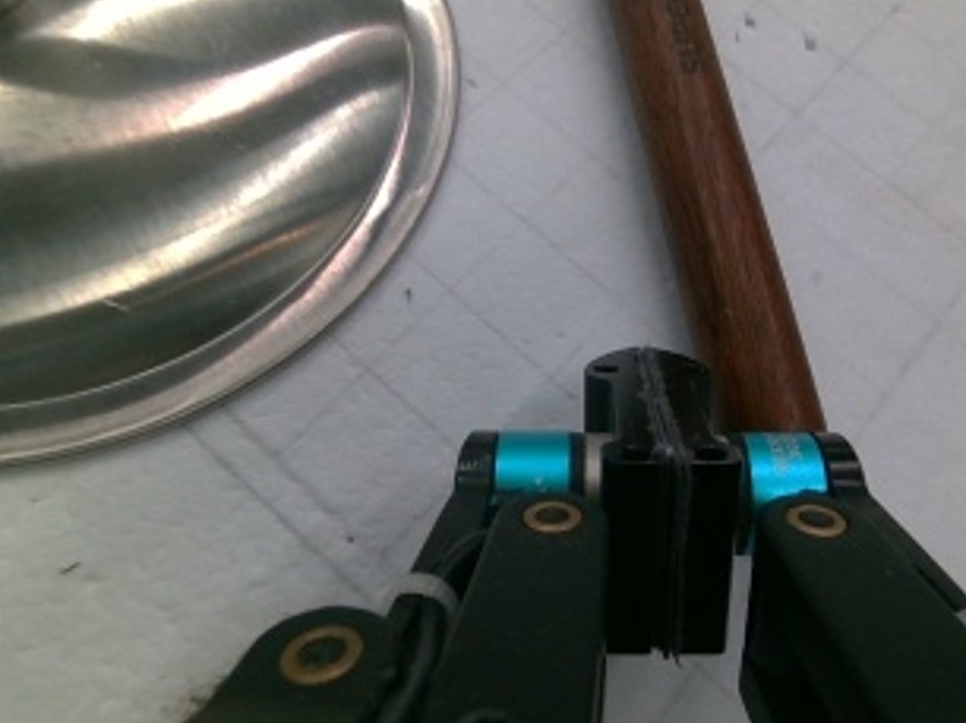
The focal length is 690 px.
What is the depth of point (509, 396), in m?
0.115
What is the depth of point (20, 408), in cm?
10.1
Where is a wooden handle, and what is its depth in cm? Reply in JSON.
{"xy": [740, 307], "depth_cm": 10.1}
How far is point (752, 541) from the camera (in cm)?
7.6
